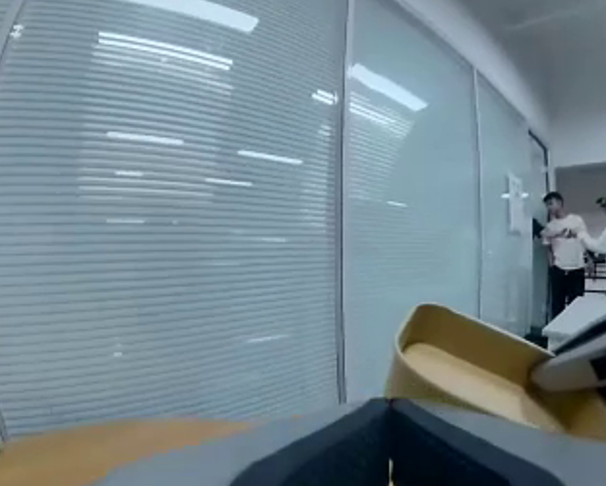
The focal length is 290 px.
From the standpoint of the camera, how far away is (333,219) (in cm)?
103.8

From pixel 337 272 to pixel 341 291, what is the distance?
73 mm

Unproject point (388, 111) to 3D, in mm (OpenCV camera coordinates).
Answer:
(345, -580, 1178)

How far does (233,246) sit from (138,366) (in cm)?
40.9

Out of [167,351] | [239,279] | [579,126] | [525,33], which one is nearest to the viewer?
[167,351]

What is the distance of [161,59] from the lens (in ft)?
2.451

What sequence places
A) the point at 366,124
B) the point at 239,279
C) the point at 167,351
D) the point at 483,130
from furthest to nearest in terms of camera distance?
the point at 483,130 → the point at 366,124 → the point at 239,279 → the point at 167,351

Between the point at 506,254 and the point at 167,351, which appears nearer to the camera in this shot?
the point at 167,351

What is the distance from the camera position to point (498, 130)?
1.757m

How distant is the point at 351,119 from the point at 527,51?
281.2 centimetres

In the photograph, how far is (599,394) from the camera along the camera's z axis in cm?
12.3

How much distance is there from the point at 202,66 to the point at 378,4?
37.14 inches

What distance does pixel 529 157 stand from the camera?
2.116 meters

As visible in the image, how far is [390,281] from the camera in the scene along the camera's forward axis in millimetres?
1171

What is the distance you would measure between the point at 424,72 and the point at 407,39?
0.191 m

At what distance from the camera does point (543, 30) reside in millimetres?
1933

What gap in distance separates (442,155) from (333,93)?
2.295ft

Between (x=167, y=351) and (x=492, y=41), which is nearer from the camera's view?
(x=167, y=351)

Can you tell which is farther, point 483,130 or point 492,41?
point 492,41

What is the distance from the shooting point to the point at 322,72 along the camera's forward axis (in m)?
1.012

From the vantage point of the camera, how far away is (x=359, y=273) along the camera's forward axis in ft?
3.573

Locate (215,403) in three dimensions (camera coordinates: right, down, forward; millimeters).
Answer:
(-275, 464, 815)

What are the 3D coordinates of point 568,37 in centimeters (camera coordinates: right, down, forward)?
(261.4, -231.3, 192.5)
